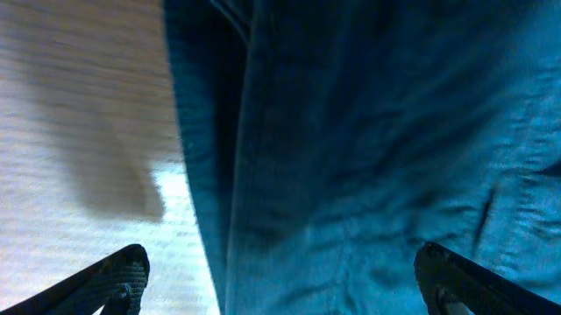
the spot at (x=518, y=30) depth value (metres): 0.104
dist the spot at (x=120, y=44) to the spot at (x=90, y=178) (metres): 0.047
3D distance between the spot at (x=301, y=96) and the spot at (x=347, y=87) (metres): 0.017
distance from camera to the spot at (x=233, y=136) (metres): 0.102
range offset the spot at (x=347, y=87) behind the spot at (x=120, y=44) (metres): 0.021
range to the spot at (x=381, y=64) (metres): 0.101
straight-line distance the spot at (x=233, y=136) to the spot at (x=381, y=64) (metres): 0.059
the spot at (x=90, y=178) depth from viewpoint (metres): 0.097
